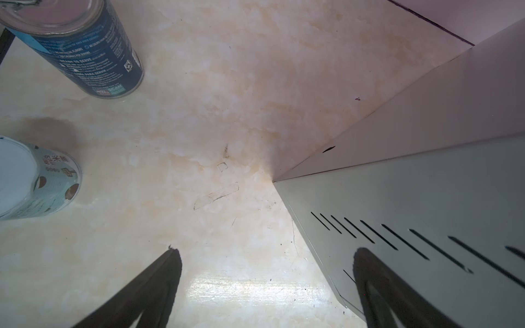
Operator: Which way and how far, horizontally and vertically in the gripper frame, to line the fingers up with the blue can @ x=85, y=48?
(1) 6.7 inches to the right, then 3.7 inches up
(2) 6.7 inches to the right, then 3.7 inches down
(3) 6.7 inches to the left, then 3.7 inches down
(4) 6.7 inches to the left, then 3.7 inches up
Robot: 4
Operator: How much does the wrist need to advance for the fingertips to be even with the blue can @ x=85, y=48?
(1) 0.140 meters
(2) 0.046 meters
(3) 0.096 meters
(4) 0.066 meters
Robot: 1
